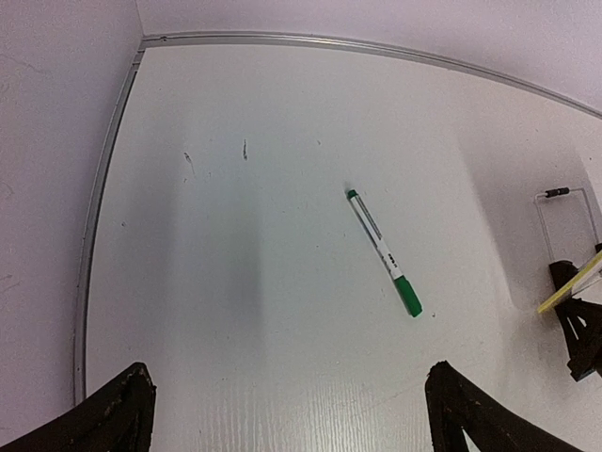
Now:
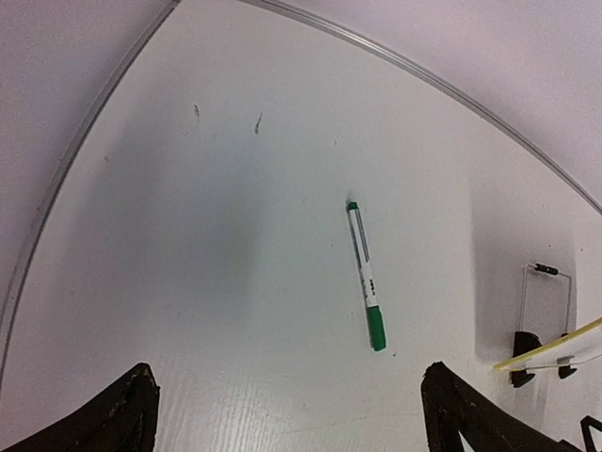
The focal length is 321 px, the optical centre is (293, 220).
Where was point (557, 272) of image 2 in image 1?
[568, 190]
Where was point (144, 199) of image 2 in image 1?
[167, 248]
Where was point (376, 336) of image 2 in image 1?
[411, 303]
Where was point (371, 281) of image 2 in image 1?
[389, 255]
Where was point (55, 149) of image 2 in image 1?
[75, 230]
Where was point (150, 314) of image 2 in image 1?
[202, 345]
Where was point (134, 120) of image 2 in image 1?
[136, 183]
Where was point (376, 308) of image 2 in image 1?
[402, 278]
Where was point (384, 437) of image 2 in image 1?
hidden
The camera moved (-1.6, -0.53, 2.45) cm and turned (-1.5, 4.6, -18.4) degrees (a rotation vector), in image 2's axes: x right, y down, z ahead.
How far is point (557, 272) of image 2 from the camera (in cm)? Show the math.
Match in image 1: (568, 190)
Lens distortion: too large to triangulate
Depth by eye ≈ 39.4 cm
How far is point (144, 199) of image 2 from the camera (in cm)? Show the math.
Match in image 1: (167, 248)
Lens distortion: too large to triangulate
Depth by eye ≈ 25.5 cm
